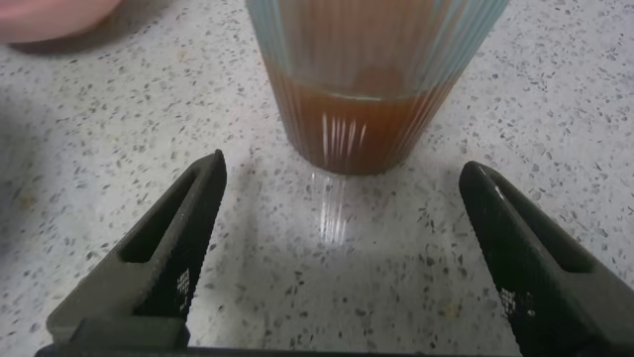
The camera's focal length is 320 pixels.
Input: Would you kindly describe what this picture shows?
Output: A gripper with two dark fingers is facing a ribbed, see-through cup holding some brownish liquid on a speckled surface, with part of a pink object at the upper left.
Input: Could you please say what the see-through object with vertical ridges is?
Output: It appears to be a ribbed cup with some brownish liquid in it.
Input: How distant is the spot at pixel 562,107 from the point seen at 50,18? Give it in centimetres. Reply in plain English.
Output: A straight line from the point seen at 50,18 to the spot at pixel 562,107 would be 26.4 centimeters long.
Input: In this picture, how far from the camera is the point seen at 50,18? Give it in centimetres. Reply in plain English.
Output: The depth of the point seen at 50,18 is 15.7 centimeters.
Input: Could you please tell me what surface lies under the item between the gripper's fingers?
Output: It is resting on a pale, speckled tabletop.
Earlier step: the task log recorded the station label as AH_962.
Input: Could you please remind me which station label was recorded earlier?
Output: The label was AH_962.
